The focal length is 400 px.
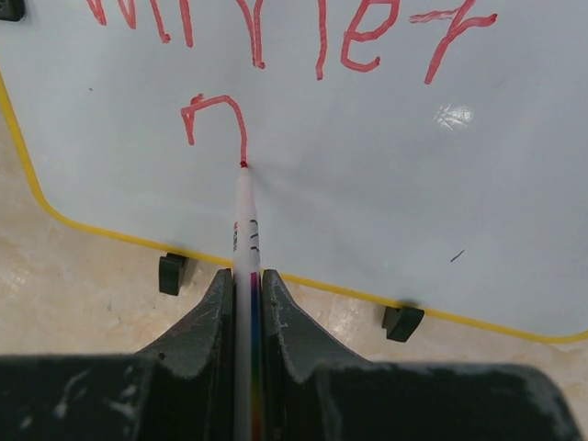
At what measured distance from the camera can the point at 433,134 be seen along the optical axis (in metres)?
0.170

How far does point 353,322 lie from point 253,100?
0.573 feet

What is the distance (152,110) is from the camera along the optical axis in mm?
177

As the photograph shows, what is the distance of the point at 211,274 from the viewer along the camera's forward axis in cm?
26.6

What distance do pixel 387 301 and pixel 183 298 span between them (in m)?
0.136

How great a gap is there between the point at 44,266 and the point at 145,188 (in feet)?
0.383

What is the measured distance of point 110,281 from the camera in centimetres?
26.7

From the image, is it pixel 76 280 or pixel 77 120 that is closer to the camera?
pixel 77 120

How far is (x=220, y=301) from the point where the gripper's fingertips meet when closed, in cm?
4.4

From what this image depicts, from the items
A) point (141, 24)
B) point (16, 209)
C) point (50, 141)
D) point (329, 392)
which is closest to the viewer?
point (329, 392)

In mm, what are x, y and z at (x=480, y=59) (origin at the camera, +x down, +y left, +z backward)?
(-58, -66, -147)

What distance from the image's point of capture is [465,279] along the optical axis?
0.754ft

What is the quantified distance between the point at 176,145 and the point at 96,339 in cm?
16.3

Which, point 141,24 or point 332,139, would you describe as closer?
point 141,24

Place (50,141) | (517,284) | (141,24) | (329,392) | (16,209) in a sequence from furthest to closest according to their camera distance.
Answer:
(16,209) → (517,284) → (50,141) → (141,24) → (329,392)

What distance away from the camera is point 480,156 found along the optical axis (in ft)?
0.572

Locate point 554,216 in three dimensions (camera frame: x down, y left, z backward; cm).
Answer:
(-0.2, -12.0, -19.1)

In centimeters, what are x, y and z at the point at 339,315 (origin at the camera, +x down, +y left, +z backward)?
(6.6, -3.1, -27.9)

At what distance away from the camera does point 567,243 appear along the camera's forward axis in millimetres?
201

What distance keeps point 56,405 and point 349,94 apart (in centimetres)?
15.3

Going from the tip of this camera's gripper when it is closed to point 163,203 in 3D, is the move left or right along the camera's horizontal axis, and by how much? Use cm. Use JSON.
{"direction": "left", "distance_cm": 5.8}

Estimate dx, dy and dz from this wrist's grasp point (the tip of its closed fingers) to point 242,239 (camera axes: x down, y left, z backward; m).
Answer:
(-0.014, 0.005, -0.006)

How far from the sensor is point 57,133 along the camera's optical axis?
0.632ft

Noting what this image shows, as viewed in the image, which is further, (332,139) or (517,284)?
(517,284)

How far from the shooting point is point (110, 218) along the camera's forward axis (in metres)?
0.234

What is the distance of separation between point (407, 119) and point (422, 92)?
0.013m

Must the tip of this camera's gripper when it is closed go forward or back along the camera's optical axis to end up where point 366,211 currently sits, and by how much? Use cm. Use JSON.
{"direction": "forward", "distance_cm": 5.6}
